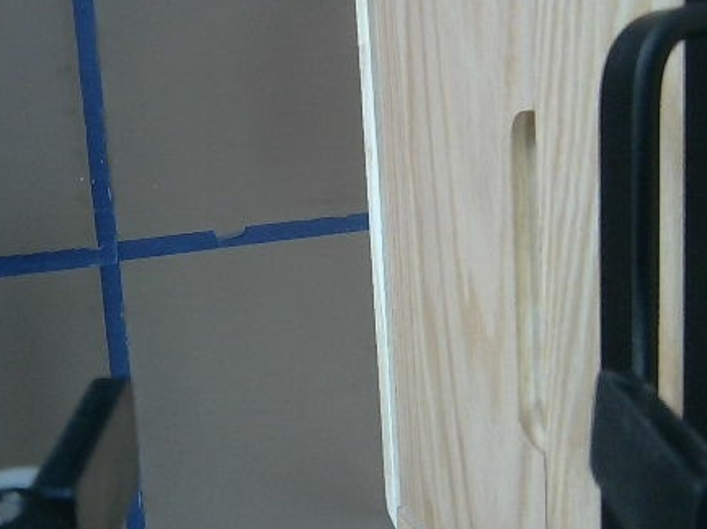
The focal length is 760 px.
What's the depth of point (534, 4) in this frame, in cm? Around 24.7 centimeters
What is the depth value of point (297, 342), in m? Around 0.416 meters
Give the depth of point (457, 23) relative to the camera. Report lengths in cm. Around 29.8 centimeters
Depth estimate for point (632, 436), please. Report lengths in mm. Around 132 millimeters
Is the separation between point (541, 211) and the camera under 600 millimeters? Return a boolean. True
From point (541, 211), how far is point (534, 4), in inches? Around 2.7 inches
